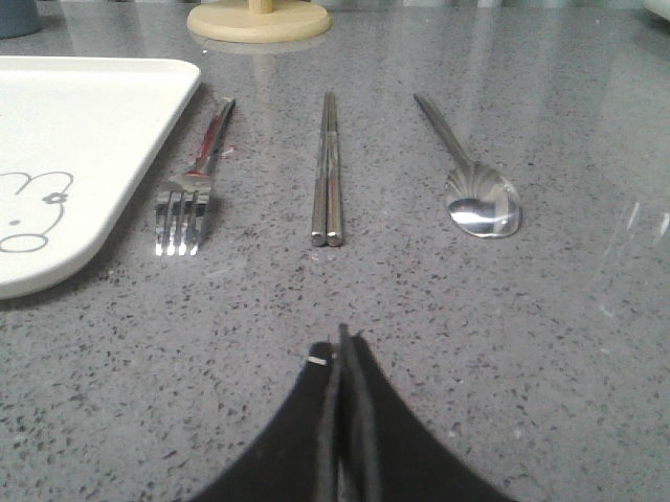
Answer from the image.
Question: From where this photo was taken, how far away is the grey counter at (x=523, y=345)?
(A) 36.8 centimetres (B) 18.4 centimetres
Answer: B

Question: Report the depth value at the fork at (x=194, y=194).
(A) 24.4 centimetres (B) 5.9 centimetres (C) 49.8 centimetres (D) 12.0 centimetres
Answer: A

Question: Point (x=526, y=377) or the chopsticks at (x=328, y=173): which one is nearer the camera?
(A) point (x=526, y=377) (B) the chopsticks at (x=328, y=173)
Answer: A

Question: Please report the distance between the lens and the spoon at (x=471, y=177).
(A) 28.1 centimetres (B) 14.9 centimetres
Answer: A

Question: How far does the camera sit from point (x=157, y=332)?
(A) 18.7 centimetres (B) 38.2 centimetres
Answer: A

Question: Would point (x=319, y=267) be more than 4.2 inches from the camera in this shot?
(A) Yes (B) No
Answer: A

